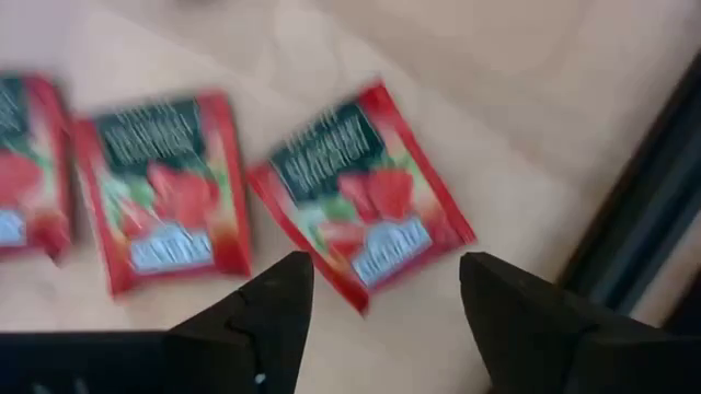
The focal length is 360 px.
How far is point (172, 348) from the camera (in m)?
0.037
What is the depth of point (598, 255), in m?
0.142
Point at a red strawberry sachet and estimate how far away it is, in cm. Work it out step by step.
Location: (348, 186)
Edges: (310, 123), (406, 272)
Span in the image = √((406 − 310)² + (272 − 123)²) = 177 px
Physical span ≈ 7.2 cm
Distance from the camera = focal length × physical span ÷ span in the image = 360 × 7.2 ÷ 177 = 14.6 cm
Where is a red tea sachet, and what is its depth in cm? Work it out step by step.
Location: (35, 195)
Edges: (35, 74), (35, 247)
Span in the image = 247 − 74 = 173 px
Physical span ≈ 6.8 cm
Distance from the camera = focal length × physical span ÷ span in the image = 360 × 6.8 ÷ 173 = 14.2 cm
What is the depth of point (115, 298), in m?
0.152
